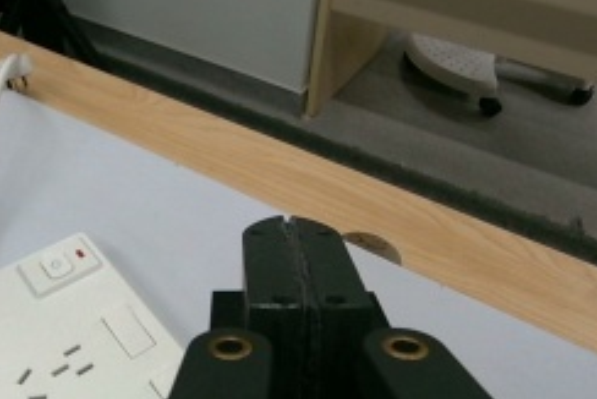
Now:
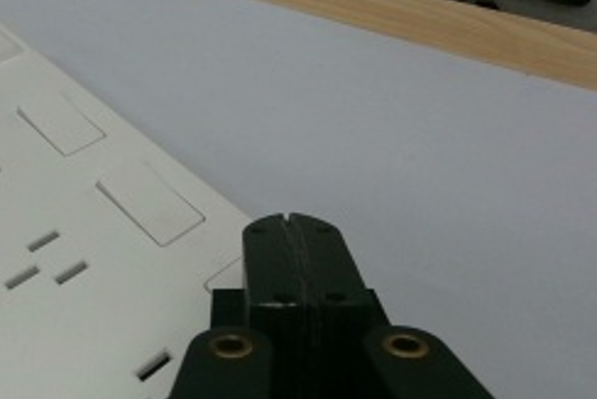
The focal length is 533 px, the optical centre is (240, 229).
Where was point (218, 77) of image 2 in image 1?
[229, 273]
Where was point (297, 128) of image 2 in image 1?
hidden
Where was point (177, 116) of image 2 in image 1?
[199, 307]
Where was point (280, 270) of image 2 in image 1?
on the gripper
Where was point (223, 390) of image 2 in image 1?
on the gripper
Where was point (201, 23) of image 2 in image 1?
[220, 221]
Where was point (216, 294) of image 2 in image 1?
on the gripper
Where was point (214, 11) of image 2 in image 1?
[230, 210]
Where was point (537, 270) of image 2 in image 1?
out of view
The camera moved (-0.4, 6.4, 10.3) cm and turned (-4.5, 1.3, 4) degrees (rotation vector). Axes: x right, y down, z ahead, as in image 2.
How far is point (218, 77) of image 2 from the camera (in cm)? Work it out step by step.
In image 1: (229, 273)
Lens distortion: small
With the camera's turn undone = (229, 273) rotated by (4.5, -1.3, -4) degrees = (219, 232)
Parallax in y = 232 - 77 = 155 px
Pixels from centre = 232 - 229 = 3 px
Depth = (focal length * move down - pixels from centre * move ahead) / parallax = (533 * 6.4 - 3 * 10.3) / 155 = (3411.2 - 30.9) / 155 = 3380.3 / 155 = 21.8 cm
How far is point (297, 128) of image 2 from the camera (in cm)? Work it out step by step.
In image 1: hidden, so can't triangulate
Depth by eye ≈ 19.5 cm
